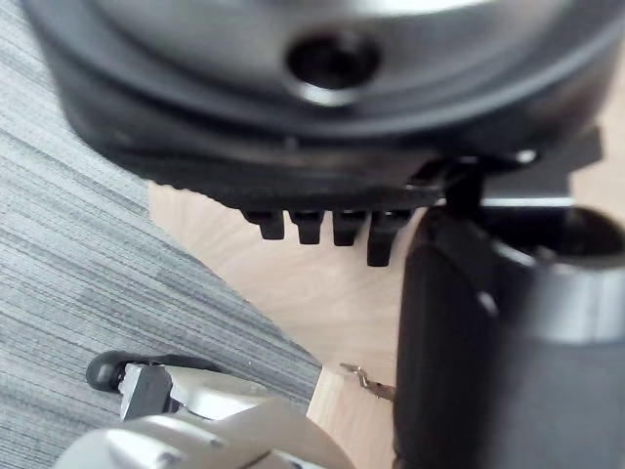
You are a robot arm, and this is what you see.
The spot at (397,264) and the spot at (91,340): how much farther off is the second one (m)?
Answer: 0.277
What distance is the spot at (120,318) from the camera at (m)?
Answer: 0.495
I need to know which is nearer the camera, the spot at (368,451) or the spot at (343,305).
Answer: spot at (343,305)
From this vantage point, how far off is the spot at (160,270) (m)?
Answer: 0.537
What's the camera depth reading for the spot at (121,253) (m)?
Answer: 0.514
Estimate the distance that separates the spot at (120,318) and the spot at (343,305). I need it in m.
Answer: 0.410
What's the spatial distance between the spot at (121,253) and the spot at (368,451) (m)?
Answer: 0.609
